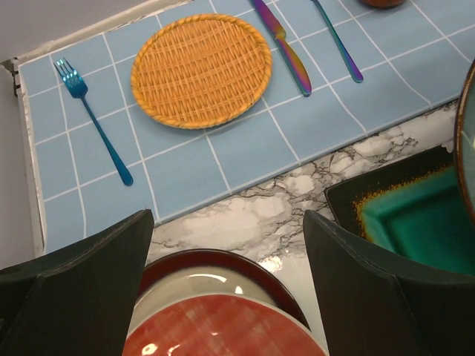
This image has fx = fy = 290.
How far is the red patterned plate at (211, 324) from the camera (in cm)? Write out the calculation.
Physical size ≈ 13.8 cm
Edges: (140, 325), (302, 325)
Apparent size = 302 - 140 = 162 px
Depth = focal length × physical size / apparent size = 290 × 13.8 / 162 = 24.7 cm
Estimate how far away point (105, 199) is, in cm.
33.2
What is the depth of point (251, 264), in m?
0.272
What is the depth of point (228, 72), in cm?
36.7
